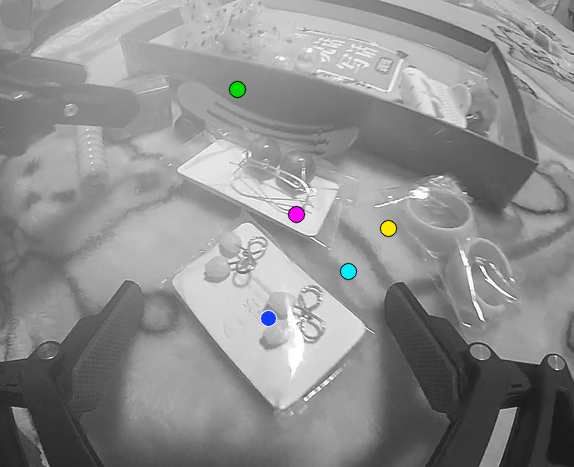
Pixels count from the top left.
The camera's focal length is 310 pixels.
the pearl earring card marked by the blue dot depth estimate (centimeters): 10.3
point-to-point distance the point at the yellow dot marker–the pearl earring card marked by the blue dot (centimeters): 7.4
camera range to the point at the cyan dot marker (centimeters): 12.8
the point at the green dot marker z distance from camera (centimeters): 17.3
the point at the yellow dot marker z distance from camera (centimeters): 14.2
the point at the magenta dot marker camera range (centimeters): 13.2
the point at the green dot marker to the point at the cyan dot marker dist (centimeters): 12.5
